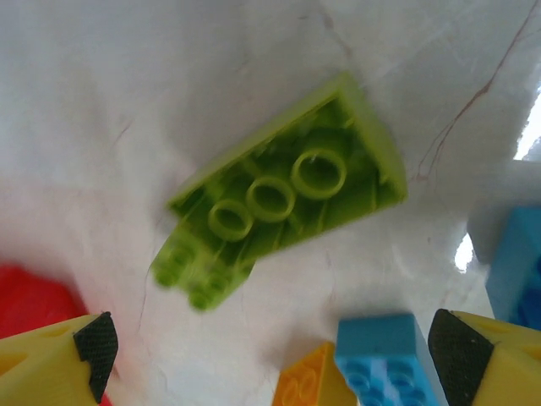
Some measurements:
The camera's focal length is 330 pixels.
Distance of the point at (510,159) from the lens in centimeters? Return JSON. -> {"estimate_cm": 8.9}
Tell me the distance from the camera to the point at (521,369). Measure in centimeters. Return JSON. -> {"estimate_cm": 6.1}
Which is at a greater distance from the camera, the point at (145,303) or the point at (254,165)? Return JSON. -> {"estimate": "point at (145,303)"}
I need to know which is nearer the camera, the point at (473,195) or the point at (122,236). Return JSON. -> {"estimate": "point at (473,195)"}
